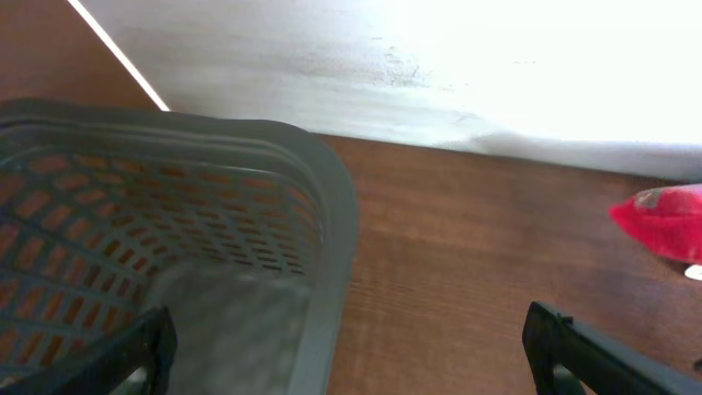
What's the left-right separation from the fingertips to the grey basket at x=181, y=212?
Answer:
Estimate: 15.9 cm left.
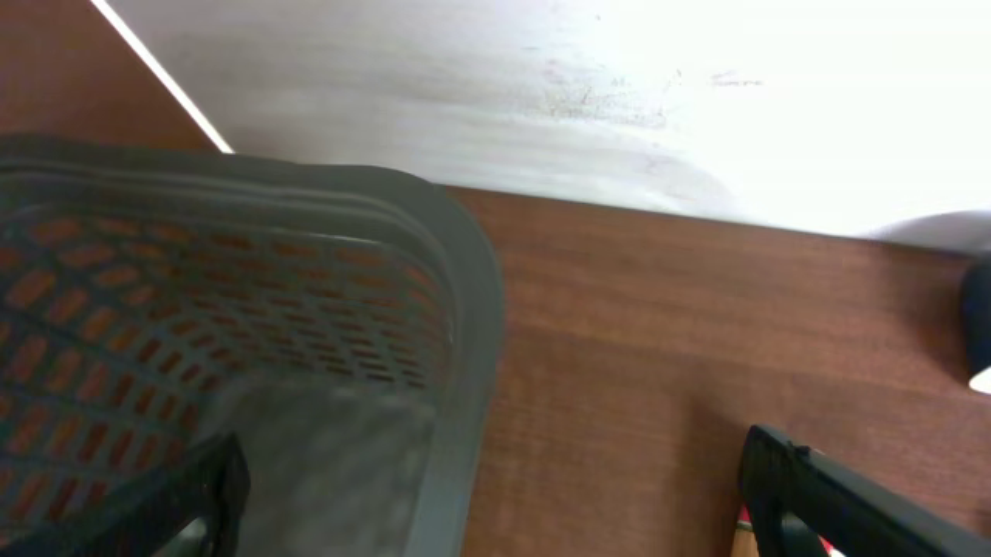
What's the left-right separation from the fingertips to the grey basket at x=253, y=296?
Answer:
Estimate: 15.4 cm left.
